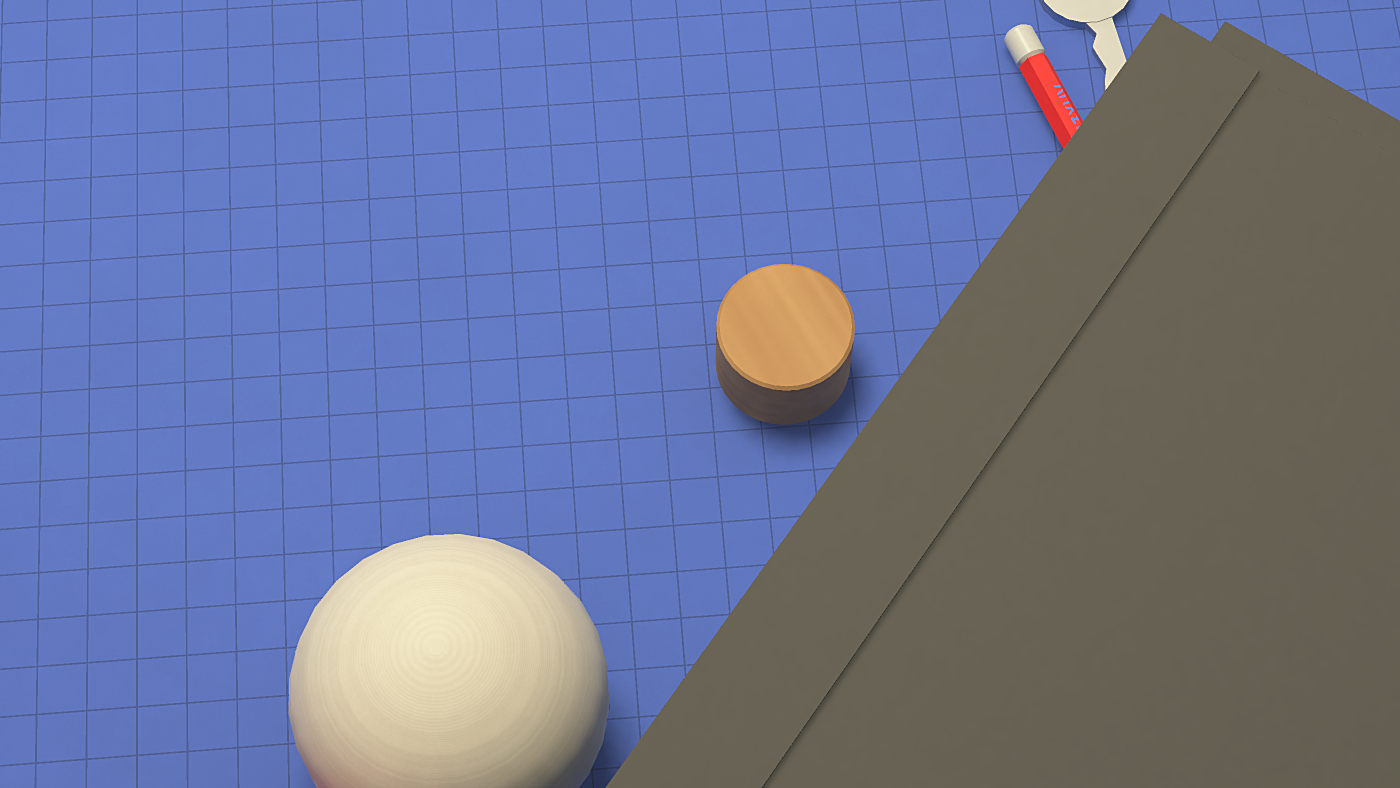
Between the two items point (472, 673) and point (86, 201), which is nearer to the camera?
point (472, 673)

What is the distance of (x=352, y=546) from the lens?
611 mm

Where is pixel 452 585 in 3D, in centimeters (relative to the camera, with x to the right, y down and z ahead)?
(-5.0, 3.8, 54.0)

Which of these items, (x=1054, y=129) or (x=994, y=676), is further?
(x=1054, y=129)

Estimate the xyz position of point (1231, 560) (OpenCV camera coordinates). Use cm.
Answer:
(5.4, 1.7, 27.6)

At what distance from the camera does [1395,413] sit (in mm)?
282

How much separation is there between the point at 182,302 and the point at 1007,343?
15.05 inches

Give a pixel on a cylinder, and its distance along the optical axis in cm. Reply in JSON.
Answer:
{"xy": [784, 343], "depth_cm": 60.7}

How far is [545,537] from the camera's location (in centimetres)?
61.2

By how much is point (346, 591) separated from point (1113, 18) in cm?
24.6

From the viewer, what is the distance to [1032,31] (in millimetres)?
655

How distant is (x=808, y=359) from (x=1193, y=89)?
1.021 feet

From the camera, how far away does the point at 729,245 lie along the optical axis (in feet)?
2.101

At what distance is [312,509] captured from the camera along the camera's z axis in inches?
24.18

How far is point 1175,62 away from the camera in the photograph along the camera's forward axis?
298 millimetres

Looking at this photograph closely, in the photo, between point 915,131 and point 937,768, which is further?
point 915,131

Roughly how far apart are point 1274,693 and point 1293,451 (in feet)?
0.087

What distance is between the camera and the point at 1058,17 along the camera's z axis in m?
0.662
